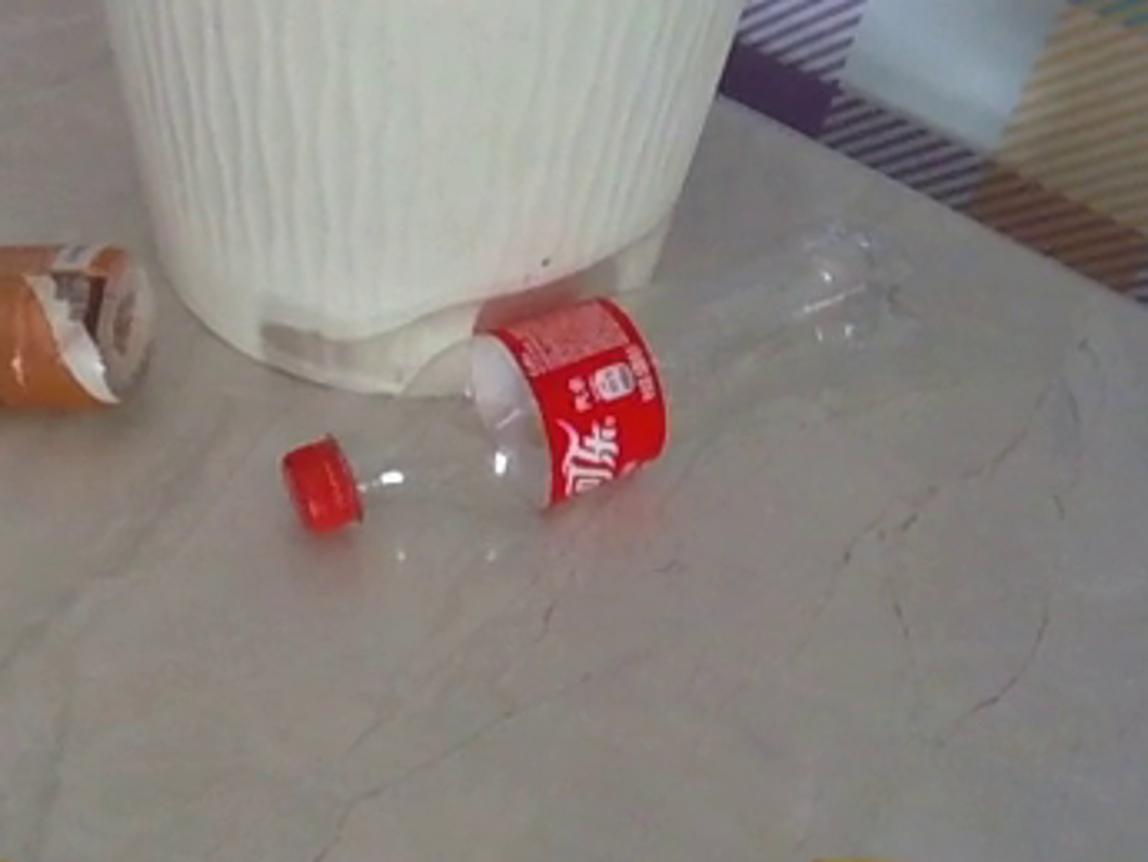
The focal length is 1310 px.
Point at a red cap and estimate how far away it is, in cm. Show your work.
Pixel: (321, 474)
Endpoints: (309, 447), (335, 526)
Span in the image = √((335 - 309)² + (526 - 447)²) = 83 px
Real span ≈ 2.8 cm
Distance = focal length × real span / span in the image = 1310 × 2.8 / 83 = 44.2 cm
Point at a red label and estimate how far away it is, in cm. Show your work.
Pixel: (587, 357)
Endpoints: (561, 310), (618, 477)
Span in the image = √((618 - 561)² + (477 - 310)²) = 176 px
Real span ≈ 6.2 cm
Distance = focal length × real span / span in the image = 1310 × 6.2 / 176 = 46.1 cm
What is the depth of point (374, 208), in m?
0.433
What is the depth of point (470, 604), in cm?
44.5
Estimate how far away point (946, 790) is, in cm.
40.8
